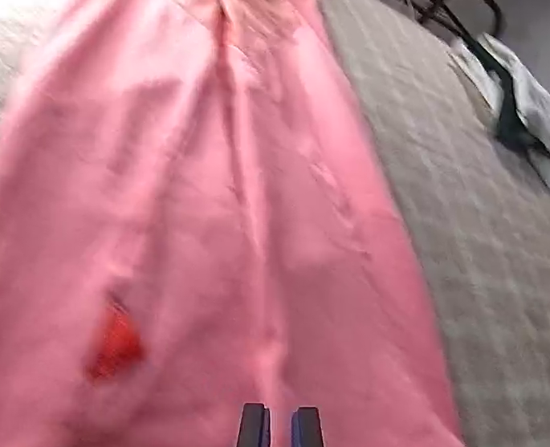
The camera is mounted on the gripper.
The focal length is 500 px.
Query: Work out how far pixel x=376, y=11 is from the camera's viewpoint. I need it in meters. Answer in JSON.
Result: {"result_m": 0.593}
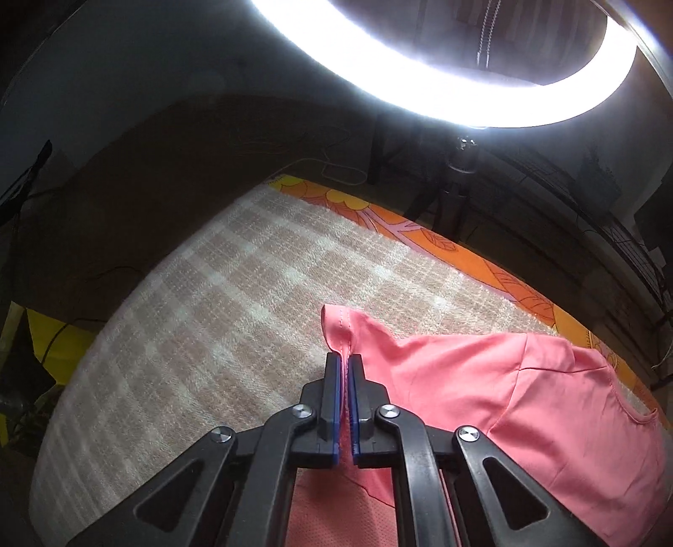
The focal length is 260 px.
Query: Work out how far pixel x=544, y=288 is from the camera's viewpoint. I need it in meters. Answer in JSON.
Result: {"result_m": 0.564}
